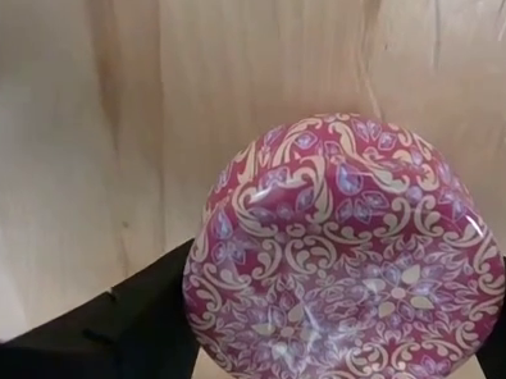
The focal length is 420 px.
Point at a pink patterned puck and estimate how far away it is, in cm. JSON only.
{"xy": [345, 260], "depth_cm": 7.4}
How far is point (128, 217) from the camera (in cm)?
11.8
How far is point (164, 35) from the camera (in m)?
0.09
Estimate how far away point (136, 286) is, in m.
0.08
